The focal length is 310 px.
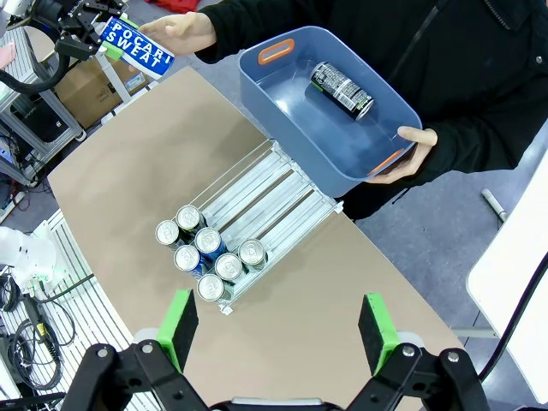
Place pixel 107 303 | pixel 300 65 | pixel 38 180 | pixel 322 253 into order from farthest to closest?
1. pixel 38 180
2. pixel 107 303
3. pixel 322 253
4. pixel 300 65

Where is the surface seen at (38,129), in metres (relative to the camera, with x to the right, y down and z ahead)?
(-1.608, -0.579, 1.620)

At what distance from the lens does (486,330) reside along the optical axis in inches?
34.04

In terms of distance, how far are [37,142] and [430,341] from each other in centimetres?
219.8

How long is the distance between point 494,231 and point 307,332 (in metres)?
1.74

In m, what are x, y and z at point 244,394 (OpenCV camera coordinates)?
(-0.065, 0.414, 0.624)

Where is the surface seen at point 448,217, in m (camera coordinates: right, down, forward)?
(1.102, 0.023, 1.719)

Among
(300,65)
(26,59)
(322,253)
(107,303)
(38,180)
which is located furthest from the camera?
(38,180)

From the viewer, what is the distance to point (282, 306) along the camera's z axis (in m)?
0.69

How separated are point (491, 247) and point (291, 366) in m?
0.64

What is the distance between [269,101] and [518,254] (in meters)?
0.84

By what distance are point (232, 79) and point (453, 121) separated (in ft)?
5.75

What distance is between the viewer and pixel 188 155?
31.82 inches

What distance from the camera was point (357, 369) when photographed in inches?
25.06

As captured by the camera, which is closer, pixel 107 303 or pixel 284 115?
pixel 284 115

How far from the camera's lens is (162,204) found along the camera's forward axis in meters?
0.77

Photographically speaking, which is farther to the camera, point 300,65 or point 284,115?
point 300,65

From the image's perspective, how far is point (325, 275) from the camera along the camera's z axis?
0.71 metres

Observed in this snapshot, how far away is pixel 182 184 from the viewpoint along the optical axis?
782 millimetres

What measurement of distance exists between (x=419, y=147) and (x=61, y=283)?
1067mm

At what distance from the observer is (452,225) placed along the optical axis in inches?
67.15

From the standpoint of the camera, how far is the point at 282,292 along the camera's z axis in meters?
0.70

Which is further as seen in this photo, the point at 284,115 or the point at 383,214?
the point at 383,214
